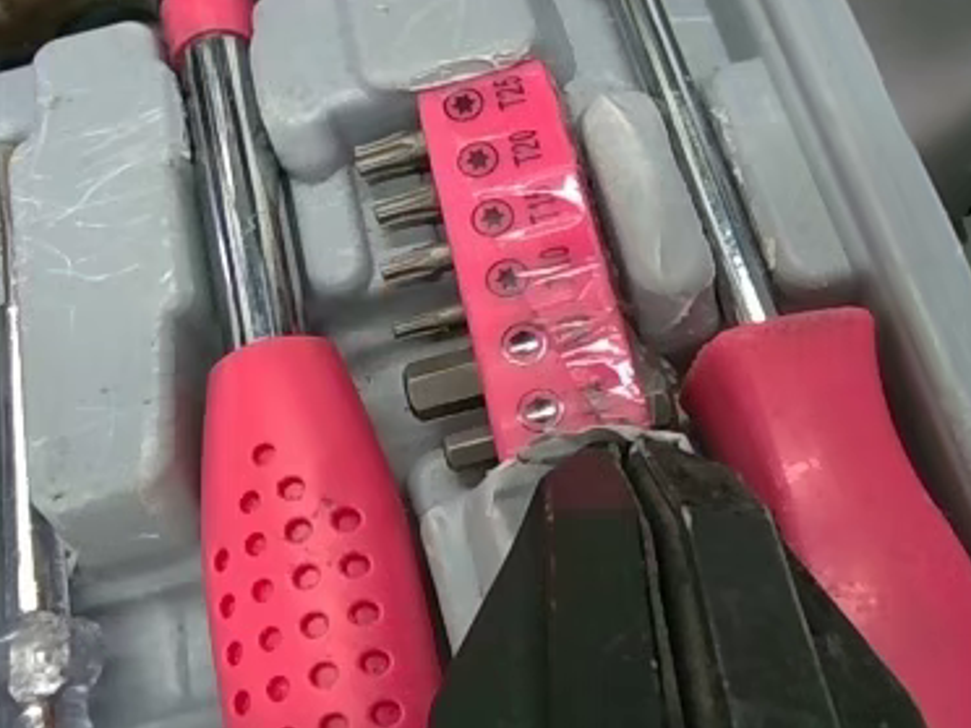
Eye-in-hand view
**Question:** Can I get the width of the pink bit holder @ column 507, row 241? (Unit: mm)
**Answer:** 15

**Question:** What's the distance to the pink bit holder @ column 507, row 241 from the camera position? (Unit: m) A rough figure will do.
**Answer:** 0.10

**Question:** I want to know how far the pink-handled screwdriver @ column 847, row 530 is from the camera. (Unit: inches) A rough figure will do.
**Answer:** 3

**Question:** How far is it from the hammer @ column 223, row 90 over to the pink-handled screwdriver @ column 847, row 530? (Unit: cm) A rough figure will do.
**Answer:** 8

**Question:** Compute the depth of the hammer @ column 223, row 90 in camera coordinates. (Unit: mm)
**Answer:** 115

